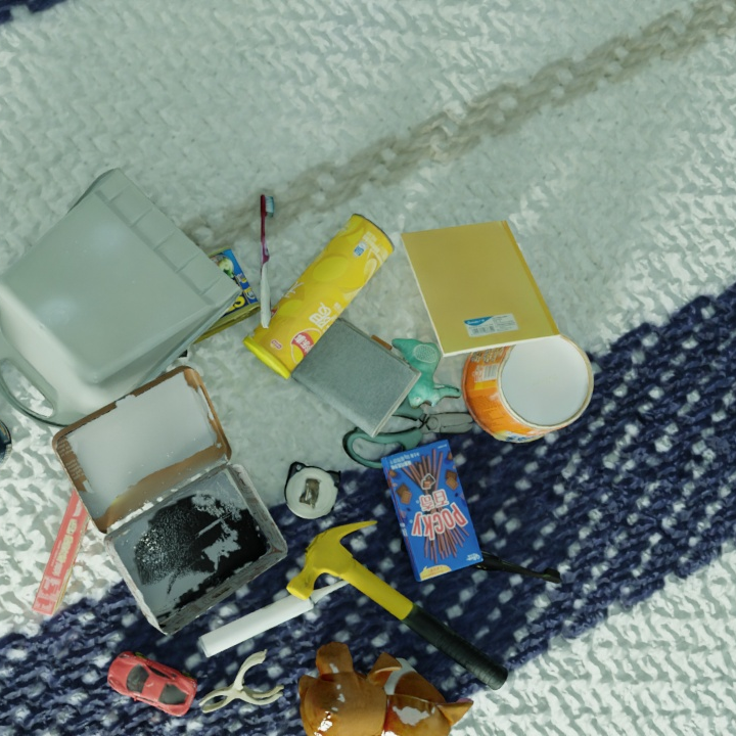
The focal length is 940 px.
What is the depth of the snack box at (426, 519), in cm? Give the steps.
Edge pixels: (413, 449), (450, 571)
True span ≈ 15.8 cm
Span in the image = √((450 - 413)² + (571 - 449)²) = 127 px
Distance = focal length × true span / span in the image = 940 × 15.8 / 127 = 116.9 cm
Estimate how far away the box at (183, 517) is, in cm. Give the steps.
Edge pixels: (117, 400), (224, 598)
True span ≈ 25.6 cm
Span in the image = √((224 - 117)² + (598 - 400)²) = 225 px
Distance = focal length × true span / span in the image = 940 × 25.6 / 225 = 107.0 cm
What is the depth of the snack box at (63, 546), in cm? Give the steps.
Edge pixels: (82, 500), (41, 615)
True span ≈ 14.0 cm
Span in the image = √((82 - 41)² + (615 - 500)²) = 122 px
Distance = focal length × true span / span in the image = 940 × 14.0 / 122 = 107.9 cm
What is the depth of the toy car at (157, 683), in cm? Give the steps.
Edge pixels: (110, 665), (193, 700)
True span ≈ 10.7 cm
Span in the image = √((193 - 110)² + (700 - 665)²) = 90 px
Distance = focal length × true span / span in the image = 940 × 10.7 / 90 = 111.8 cm
